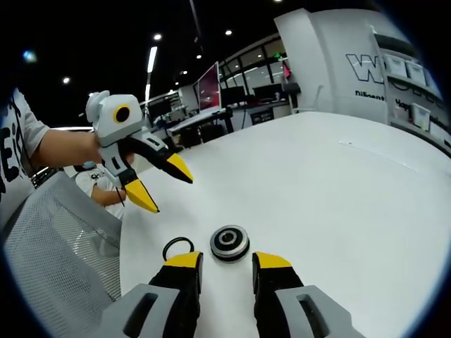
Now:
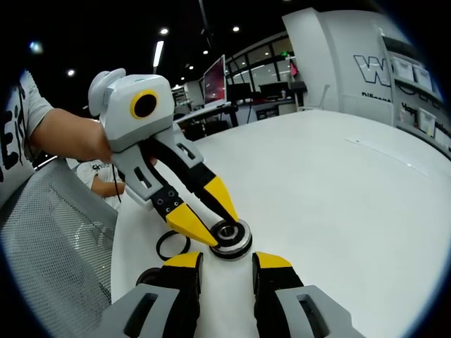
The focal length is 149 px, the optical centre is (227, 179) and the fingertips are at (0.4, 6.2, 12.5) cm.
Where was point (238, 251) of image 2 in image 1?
[236, 254]
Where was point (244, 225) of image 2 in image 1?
[242, 231]
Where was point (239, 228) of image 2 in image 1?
[238, 234]
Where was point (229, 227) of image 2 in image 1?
[228, 233]
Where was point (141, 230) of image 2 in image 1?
[147, 238]
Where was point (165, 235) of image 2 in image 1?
[170, 242]
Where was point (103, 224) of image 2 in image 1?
[105, 231]
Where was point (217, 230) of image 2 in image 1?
[218, 236]
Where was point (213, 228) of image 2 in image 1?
[214, 234]
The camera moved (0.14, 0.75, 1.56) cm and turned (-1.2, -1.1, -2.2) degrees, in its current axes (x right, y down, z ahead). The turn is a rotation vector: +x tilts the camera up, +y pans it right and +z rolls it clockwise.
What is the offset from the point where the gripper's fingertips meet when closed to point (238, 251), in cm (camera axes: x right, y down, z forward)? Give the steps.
In image 1: (236, 254)
Lens distortion: small
Corrected for the turn = (236, 254) rotated by (1.2, 1.1, 2.2) degrees = (236, 251)
Disparity in x = 236 - 238 = -2 px, too small to triangulate
Estimated depth ≈ 11.8 cm
Right of the camera ≈ 0.9 cm
Down from the camera ≈ 6.2 cm
Offset = (right, down, depth) - fingertips = (0.9, 6.2, 11.8) - (0.4, 6.2, 12.5) = (0.5, 0.0, -0.7) cm
Is that point where the fingertips would close? yes
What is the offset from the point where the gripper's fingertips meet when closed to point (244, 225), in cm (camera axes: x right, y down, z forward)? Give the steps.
In image 1: (242, 231)
Lens distortion: small
Corrected for the turn = (242, 231) rotated by (1.2, 1.1, 2.2) degrees = (243, 228)
Disparity in y = 228 - 225 = 3 px, too small to triangulate
Estimated depth ≈ 13.5 cm
Right of the camera ≈ 1.6 cm
Down from the camera ≈ 4.4 cm
Offset = (right, down, depth) - fingertips = (1.6, 4.4, 13.5) - (0.4, 6.2, 12.5) = (1.2, -1.8, 1.0) cm
Is that point where the fingertips would close? no
